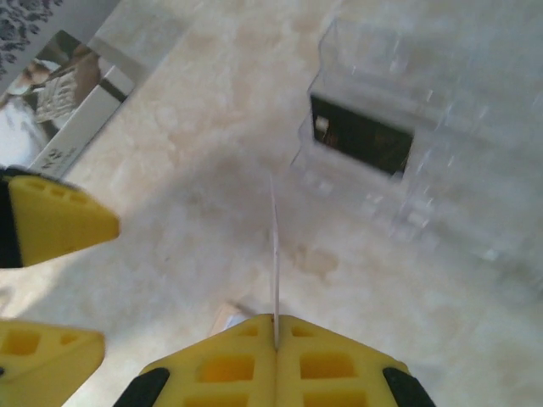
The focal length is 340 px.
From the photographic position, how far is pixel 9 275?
1.372ft

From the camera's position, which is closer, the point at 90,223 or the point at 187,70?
the point at 90,223

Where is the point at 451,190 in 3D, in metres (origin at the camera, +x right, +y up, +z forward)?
(0.146, 0.014, 0.269)

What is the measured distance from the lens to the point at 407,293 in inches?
10.07

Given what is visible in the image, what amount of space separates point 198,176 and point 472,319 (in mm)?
282

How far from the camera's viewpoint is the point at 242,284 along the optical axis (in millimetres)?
306

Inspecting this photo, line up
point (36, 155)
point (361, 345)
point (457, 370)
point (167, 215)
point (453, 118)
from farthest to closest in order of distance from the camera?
point (36, 155), point (167, 215), point (453, 118), point (457, 370), point (361, 345)

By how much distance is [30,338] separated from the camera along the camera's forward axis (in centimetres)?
11.6

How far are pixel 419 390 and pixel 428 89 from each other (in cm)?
30.8

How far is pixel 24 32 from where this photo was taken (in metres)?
0.519

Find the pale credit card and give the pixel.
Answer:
(275,246)

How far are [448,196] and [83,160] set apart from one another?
17.07 inches

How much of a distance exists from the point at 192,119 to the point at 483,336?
0.353m

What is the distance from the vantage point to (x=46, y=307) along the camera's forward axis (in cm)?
38.0

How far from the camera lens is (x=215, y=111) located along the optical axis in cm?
38.7

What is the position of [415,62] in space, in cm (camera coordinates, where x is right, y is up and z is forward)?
(13.8, 13.9, 31.8)

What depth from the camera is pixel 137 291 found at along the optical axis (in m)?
0.344

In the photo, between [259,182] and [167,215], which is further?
[167,215]
